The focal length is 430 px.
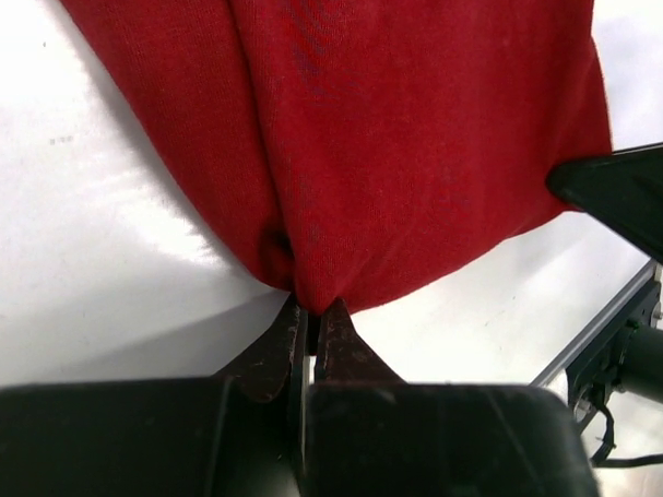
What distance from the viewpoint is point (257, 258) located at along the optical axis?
13.2 cm

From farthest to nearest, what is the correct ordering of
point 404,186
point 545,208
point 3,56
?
point 545,208, point 404,186, point 3,56

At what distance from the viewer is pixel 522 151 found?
199mm

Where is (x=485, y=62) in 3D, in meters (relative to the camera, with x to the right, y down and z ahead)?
(0.063, -0.075, 0.173)

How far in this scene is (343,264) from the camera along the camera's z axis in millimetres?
137

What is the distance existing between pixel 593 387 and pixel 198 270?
1.225 ft

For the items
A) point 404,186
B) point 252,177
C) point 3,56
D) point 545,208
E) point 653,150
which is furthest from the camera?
point 545,208

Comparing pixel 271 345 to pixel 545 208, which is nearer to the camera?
pixel 271 345

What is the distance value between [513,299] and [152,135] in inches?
8.83

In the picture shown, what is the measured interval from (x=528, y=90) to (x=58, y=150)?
0.186m

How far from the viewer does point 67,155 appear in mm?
102

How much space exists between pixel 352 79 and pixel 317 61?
0.044 ft

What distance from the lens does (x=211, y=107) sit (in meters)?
0.116

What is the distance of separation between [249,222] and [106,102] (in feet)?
0.155

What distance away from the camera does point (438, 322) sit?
211mm

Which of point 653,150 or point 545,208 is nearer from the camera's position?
point 653,150

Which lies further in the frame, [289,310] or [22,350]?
[289,310]

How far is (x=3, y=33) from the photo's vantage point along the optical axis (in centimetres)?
9.1

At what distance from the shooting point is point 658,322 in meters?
0.464

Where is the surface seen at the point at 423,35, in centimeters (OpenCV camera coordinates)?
(3.2, -7.4, 14.9)

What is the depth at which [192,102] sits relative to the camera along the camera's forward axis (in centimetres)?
11.2

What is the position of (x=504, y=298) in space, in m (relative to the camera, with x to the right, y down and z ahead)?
(0.102, 0.030, 0.249)

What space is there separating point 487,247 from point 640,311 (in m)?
0.305
